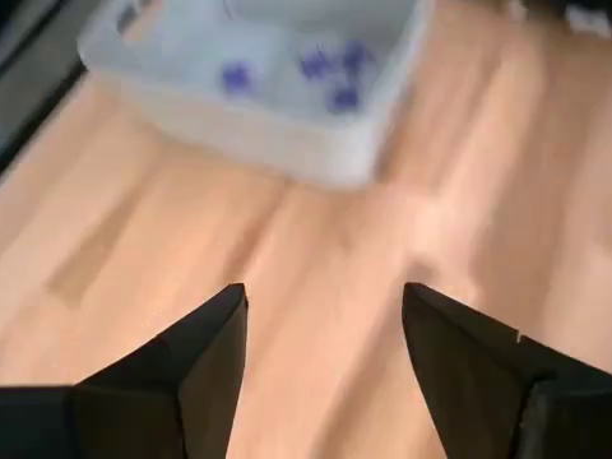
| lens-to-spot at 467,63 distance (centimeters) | 29.6 |
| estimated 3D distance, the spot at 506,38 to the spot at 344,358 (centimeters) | 25.1 |
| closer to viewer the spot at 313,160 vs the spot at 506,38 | spot at 313,160 |
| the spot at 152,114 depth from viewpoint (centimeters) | 27.4 |
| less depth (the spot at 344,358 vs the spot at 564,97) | spot at 344,358 |
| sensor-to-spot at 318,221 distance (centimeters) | 26.9 |
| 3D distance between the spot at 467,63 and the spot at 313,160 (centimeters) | 14.7 |
